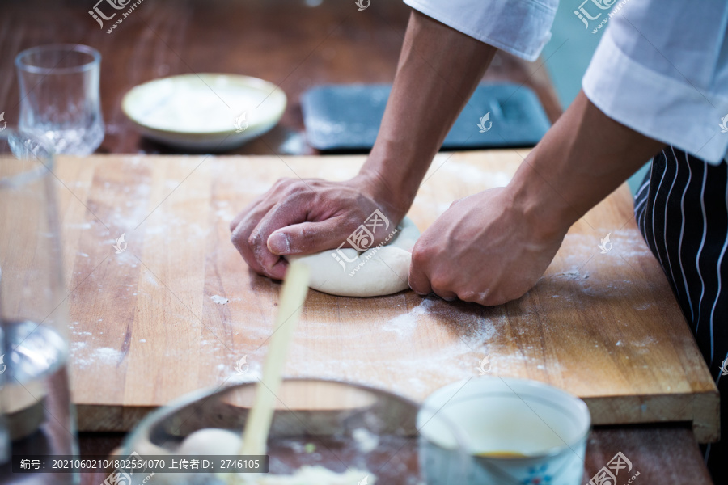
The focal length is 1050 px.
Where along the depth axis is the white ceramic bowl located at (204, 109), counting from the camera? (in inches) About 45.2 inches.
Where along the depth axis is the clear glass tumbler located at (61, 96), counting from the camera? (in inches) About 42.2 inches.
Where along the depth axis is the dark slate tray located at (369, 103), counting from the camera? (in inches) About 46.1 inches.
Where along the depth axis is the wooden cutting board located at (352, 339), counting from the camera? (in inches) About 32.0 inches.
